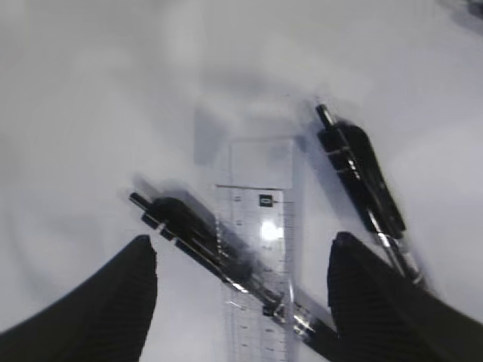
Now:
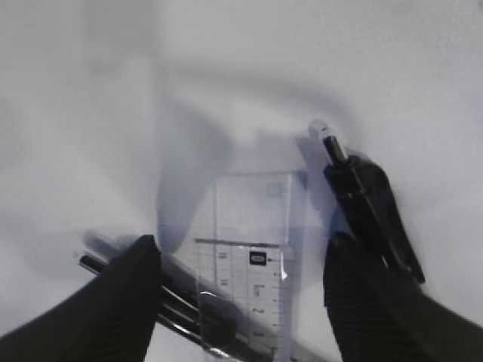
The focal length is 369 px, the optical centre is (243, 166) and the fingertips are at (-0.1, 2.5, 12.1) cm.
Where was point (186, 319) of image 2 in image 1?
[208, 252]
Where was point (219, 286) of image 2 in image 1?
[235, 226]
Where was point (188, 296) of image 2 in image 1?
[210, 234]
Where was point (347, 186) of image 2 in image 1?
[335, 143]
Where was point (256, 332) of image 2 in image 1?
[266, 268]
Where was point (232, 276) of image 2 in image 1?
[245, 216]
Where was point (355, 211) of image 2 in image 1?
[342, 164]
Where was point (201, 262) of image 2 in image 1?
[220, 205]
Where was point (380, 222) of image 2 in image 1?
[364, 175]
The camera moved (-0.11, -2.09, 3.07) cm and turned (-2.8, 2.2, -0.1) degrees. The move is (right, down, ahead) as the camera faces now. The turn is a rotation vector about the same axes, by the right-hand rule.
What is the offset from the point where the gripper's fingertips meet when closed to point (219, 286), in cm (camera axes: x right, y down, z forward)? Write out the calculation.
Same point in image 1: (235, 226)
Lens distortion: small
Without the rotation = (235, 226) rotated by (2.8, -2.2, 0.1) degrees = (221, 208)
Shift in y = 208 - 286 = -78 px
Pixels from centre = 208 - 166 = 42 px
Depth = (focal length · move down - pixels from centre · move ahead) / shift = (369 · (-2.09) - 42 · 3.07) / (-78) = (-771.21 - 128.94) / (-78) = -900.15 / (-78) = 11.5 cm
Right of the camera = (x - centre x) · depth / focal length = (219 - 243) · 11.5 / 369 = -0.7 cm
Down from the camera = (y - centre y) · depth / focal length = (286 - 166) · 11.5 / 369 = 3.7 cm
Offset = (right, down, depth) - fingertips = (-0.7, 3.7, 11.5) - (-0.1, 2.5, 12.1) = (-0.6, 1.2, -0.6) cm
Would the fingertips close on that exact spot? yes
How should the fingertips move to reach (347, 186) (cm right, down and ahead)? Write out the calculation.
Same point in image 1: (335, 143)
Lens distortion: small
Without the rotation = (335, 143) rotated by (2.8, -2.2, 0.1) degrees = (320, 125)
Shift in y = 125 - 186 = -61 px
Pixels from centre = 125 - 166 = -41 px
Depth = (focal length · move down - pixels from centre · move ahead) / shift = (369 · (-2.09) - (-41) · 3.07) / (-61) = (-771.21 - (-125.87)) / (-61) = -645.34 / (-61) = 10.6 cm
Right of the camera = (x - centre x) · depth / focal length = (347 - 243) · 10.6 / 369 = 3.0 cm
Down from the camera = (y - centre y) · depth / focal length = (186 - 166) · 10.6 / 369 = 0.6 cm
Offset = (right, down, depth) - fingertips = (3.0, 0.6, 10.6) - (-0.1, 2.5, 12.1) = (3.1, -1.9, -1.5) cm
Would the fingertips close on that exact spot? no
